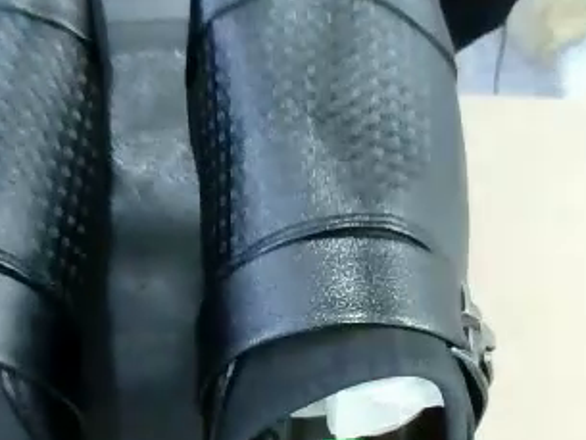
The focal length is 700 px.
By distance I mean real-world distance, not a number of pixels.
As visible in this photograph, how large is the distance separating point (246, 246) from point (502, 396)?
21.9 cm

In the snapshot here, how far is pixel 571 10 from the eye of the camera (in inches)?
48.63

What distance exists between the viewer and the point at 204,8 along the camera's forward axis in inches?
7.89

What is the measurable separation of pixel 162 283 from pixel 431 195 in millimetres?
107

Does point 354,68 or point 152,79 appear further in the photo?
point 152,79

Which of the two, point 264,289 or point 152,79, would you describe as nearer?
point 264,289

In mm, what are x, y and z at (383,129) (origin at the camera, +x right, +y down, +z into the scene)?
(23, -23, 176)

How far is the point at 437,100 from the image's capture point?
19.0 centimetres

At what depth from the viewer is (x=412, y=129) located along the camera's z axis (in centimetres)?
18.0

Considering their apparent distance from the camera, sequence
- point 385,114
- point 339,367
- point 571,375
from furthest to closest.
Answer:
1. point 571,375
2. point 385,114
3. point 339,367

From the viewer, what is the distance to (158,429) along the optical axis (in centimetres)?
23.9

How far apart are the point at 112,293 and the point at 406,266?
0.119m

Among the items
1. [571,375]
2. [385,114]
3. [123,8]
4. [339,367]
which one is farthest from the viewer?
[571,375]

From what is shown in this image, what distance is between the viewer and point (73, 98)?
0.185m

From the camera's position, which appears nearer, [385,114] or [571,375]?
[385,114]

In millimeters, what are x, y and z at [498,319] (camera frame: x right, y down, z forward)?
(104, 48, 339)

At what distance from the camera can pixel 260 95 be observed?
181 millimetres

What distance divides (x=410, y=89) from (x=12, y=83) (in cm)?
10.6

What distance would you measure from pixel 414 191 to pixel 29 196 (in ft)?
0.315

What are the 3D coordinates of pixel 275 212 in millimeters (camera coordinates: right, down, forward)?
(-4, -2, 165)

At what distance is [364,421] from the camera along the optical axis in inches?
6.72

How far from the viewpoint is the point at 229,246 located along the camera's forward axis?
0.171m

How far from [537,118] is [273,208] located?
0.245m
